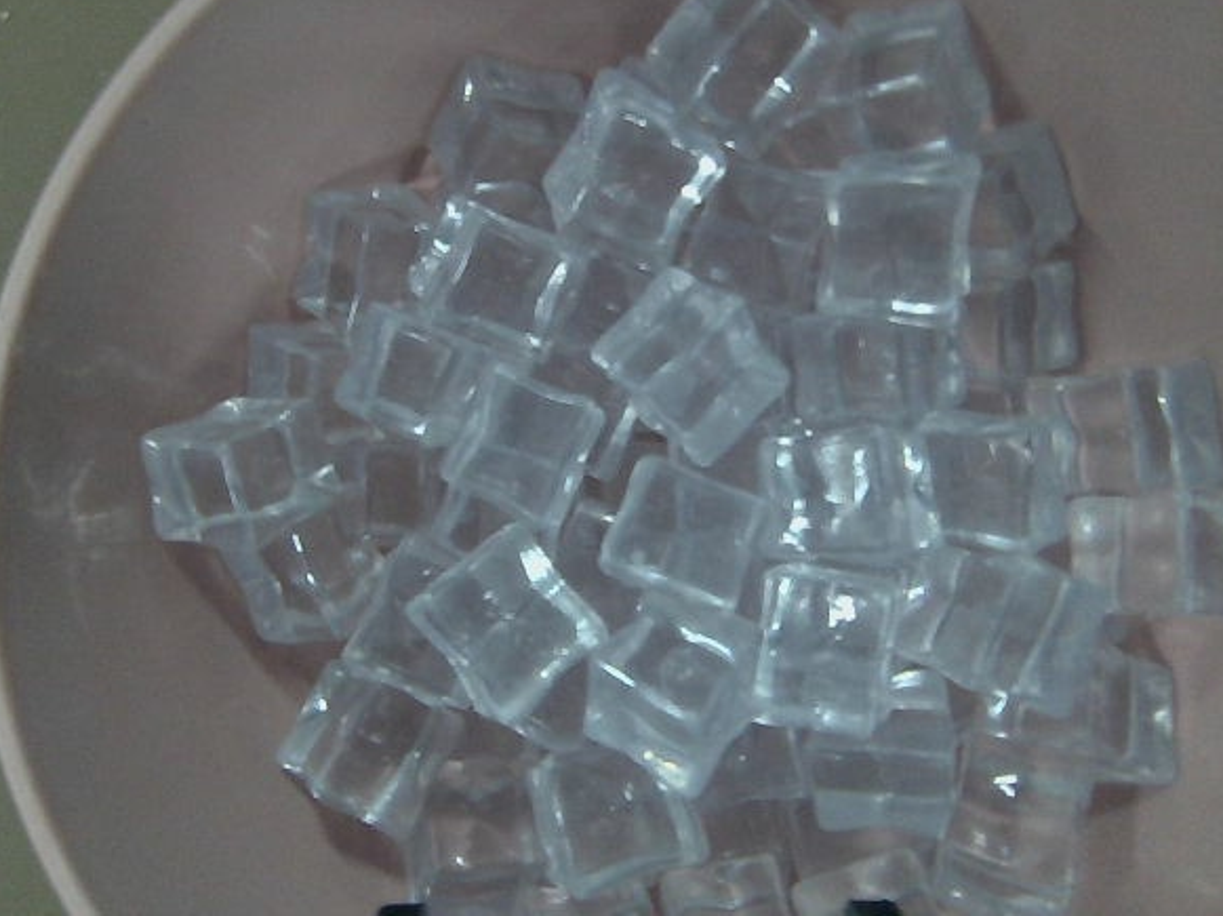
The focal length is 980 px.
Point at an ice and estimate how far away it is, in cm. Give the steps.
Location: (672, 474)
Opposite edges: (620, 510), (749, 561)
Span in the image = √((749 − 620)² + (561 − 510)²) = 139 px
Physical span ≈ 2.3 cm
Distance from the camera = focal length × physical span ÷ span in the image = 980 × 2.3 ÷ 139 = 16.2 cm
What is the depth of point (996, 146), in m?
0.165
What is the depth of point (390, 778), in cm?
17.0
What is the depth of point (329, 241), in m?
0.179
